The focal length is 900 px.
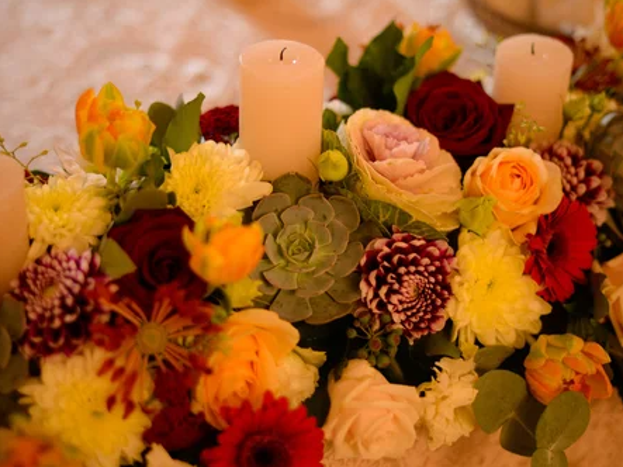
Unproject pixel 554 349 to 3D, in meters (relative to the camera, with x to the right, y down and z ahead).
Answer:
(0.21, 0.10, 0.79)

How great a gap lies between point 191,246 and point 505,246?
306 millimetres

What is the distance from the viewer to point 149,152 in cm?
71

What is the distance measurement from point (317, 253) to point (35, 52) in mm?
864

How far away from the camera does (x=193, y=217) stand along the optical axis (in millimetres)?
690

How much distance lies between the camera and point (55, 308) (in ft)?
2.06

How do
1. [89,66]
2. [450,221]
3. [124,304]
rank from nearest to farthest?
[124,304], [450,221], [89,66]

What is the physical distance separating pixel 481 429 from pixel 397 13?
97cm

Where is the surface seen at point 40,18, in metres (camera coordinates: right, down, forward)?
(-0.44, -0.35, 1.47)

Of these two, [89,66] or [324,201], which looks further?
[89,66]

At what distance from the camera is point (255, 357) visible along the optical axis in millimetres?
670

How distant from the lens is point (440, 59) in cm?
91

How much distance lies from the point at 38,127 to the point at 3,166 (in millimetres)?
615

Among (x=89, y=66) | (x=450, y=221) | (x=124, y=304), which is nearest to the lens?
(x=124, y=304)

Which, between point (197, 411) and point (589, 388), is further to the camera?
point (589, 388)

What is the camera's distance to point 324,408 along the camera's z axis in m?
0.73

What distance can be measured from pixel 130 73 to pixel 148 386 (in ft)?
2.70

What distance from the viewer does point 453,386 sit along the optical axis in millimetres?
757

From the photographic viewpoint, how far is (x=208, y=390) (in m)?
0.67

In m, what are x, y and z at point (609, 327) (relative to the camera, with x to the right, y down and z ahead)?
(0.29, 0.09, 0.88)

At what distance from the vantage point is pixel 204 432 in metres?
0.69

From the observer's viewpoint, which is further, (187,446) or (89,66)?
(89,66)

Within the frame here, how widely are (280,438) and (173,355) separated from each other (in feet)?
0.33
